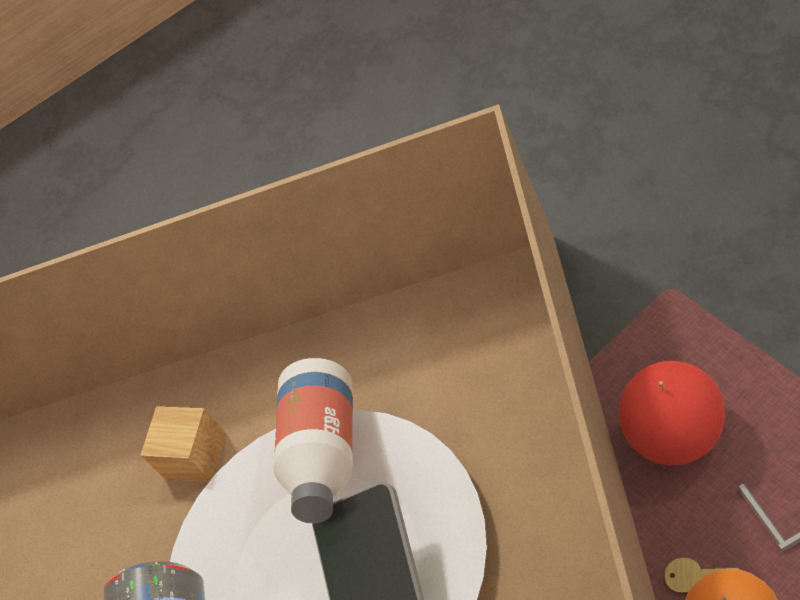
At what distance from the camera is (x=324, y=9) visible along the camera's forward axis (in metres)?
1.409

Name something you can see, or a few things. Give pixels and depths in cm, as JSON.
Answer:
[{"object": "key", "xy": [685, 574], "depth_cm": 97.6}, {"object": "bottle", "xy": [314, 436], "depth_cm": 103.0}]

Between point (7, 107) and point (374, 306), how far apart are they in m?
0.508

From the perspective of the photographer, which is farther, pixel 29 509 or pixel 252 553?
pixel 29 509

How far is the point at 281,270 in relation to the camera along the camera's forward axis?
1.144 meters

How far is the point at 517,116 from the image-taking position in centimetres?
125.3

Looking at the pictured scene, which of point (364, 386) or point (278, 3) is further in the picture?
point (278, 3)

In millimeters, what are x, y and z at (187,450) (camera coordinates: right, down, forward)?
(-166, 118, 1114)

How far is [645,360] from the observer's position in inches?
42.52

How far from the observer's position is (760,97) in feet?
3.867

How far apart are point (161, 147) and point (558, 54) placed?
1.288 feet

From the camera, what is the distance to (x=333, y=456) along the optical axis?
1.028m

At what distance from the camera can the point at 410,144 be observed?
1049 millimetres

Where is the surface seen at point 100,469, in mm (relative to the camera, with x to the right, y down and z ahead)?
(-249, 141, 1187)

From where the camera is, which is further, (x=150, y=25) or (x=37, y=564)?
(x=150, y=25)

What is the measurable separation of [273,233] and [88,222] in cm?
31.8

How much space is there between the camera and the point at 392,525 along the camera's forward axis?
1.003 m

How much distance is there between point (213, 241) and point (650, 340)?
34.4 centimetres
